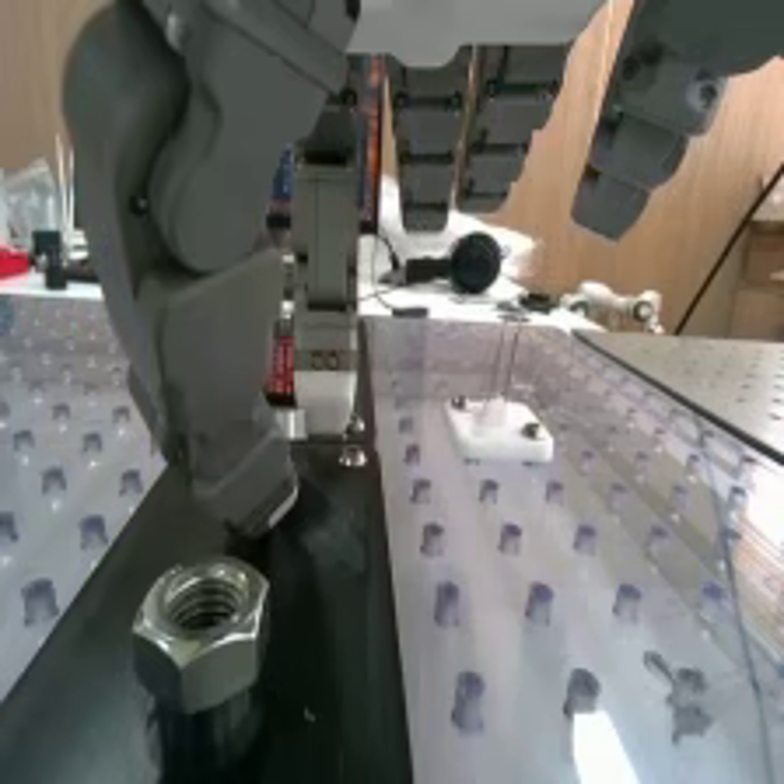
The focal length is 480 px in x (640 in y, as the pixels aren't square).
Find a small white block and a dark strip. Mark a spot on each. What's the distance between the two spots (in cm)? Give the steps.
Small white block: at (498, 432), depth ≈ 19.5 cm
Dark strip: at (323, 614), depth ≈ 10.2 cm
Gap across the image ≈ 6.1 cm
Depth gap = 19.5 − 10.2 = 9.3 cm
Straight-line distance = √(gap across the image² + depth gap²) = √(6.1² + 9.3²) = 11.1 cm
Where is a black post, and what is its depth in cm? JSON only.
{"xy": [211, 743], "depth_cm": 7.5}
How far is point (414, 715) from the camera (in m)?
0.09
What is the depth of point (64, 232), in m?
1.08
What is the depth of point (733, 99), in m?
2.50
